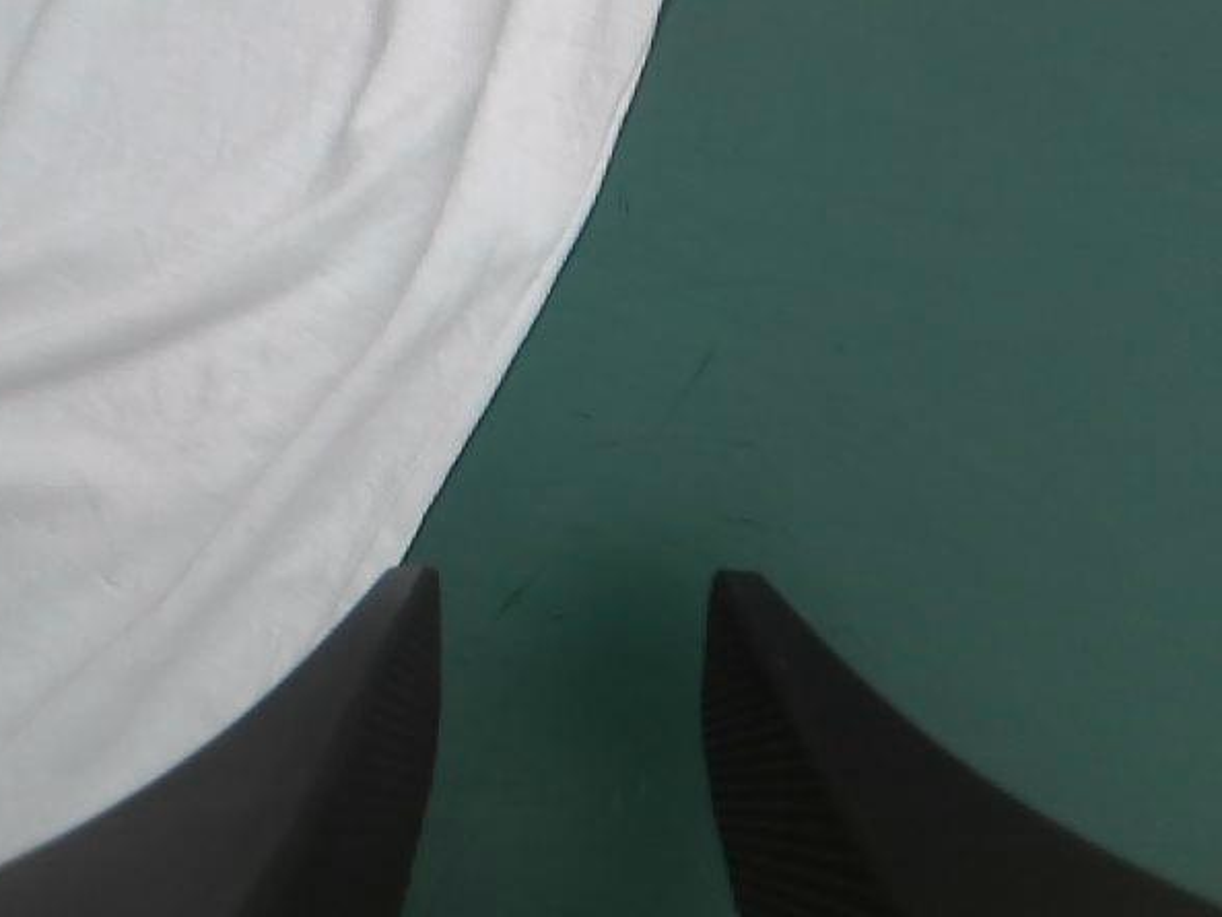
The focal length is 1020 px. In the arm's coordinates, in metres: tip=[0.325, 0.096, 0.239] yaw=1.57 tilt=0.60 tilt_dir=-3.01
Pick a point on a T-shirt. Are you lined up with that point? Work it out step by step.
T-shirt: at (213, 338)
Where the gripper would land if lowered vertically: (611, 629)
Offset right in the picture ≈ -0.115 m
Offset up in the picture ≈ 0.079 m
Picture right, in the arm's axes = (cos(yaw), sin(yaw)) = (cos(1.57), sin(1.57)) = (0.001, 1.000)
Picture up, in the arm's axes = (-sin(yaw), cos(yaw)) = (-1.000, 0.001)
Move = offset right × picture right + offset up × picture up = -0.115 × (0.001, 1.000) + 0.079 × (-1.000, 0.001) = (-0.079, -0.115) m
Goal = tip + move = (0.325, 0.096) + (-0.079, -0.115) = (0.246, -0.019) m
Distance to move = √((-0.079)² + (-0.115)²) = 0.140 m
Lined up (within 0.02 m)? 0.140 ≥ 0.02, so no
